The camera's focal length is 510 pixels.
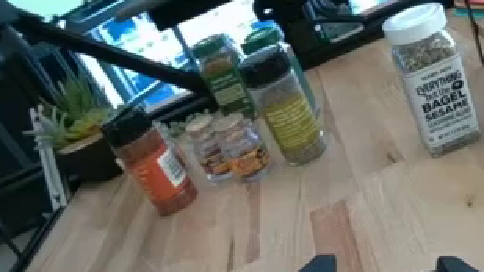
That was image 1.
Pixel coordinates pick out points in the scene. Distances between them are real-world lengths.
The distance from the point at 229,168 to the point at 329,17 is 28.9 centimeters.
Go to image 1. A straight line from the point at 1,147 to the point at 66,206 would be 243.9 centimeters long.
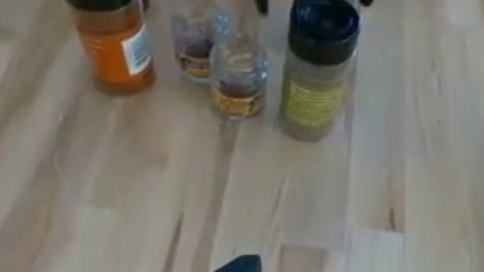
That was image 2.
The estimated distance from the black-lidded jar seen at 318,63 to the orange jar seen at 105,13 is 13.5 centimeters.
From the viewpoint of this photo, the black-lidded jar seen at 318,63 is 32.0 centimeters away.
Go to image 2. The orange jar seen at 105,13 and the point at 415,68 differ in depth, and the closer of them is the orange jar seen at 105,13.
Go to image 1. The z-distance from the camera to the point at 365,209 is 36.5 centimeters.
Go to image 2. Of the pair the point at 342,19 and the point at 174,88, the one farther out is the point at 174,88.
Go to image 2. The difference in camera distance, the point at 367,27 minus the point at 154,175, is 9.4 centimeters.
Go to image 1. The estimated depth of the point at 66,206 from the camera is 69.1 centimeters.
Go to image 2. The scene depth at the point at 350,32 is 30.9 centimeters.
